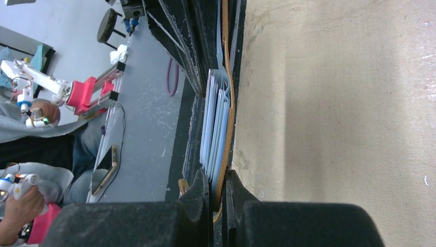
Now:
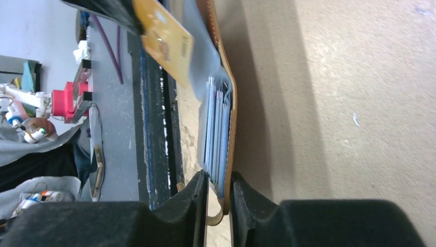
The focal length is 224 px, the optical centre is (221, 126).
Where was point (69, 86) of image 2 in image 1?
[92, 81]
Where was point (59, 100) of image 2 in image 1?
[78, 91]
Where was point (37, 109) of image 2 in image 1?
[53, 95]
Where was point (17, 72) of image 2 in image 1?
[28, 52]
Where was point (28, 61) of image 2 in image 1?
[43, 45]
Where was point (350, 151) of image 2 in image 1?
[418, 203]
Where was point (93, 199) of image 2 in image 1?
[92, 197]
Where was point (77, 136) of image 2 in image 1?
[82, 129]
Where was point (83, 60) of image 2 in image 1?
[119, 62]
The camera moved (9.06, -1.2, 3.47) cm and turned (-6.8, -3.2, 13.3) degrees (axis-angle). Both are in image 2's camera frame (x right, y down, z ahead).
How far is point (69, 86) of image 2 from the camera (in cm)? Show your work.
Same point in image 1: (92, 81)
Lens distortion: small
With the camera's turn undone = (92, 81) rotated by (6.8, 3.2, -13.3) degrees = (96, 84)
Shift in x = 96 - 69 = 27 px
Pixels from centre = 96 - 221 = -125 px
Depth = (focal length * move right - pixels from centre * move ahead) / shift = (224 * 9.06 - (-125) * 3.47) / 27 = (2029.44 - (-433.75)) / 27 = 2463.19 / 27 = 91.2 cm
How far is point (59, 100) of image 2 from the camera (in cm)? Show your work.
Same point in image 1: (78, 91)
Lens distortion: small
With the camera's turn undone = (78, 91) rotated by (6.8, 3.2, -13.3) degrees = (86, 97)
Shift in x = 86 - 59 = 27 px
Pixels from centre = 86 - 221 = -135 px
Depth = (focal length * move right - pixels from centre * move ahead) / shift = (224 * 9.06 - (-135) * 3.47) / 27 = (2029.44 - (-468.45)) / 27 = 2497.89 / 27 = 92.5 cm
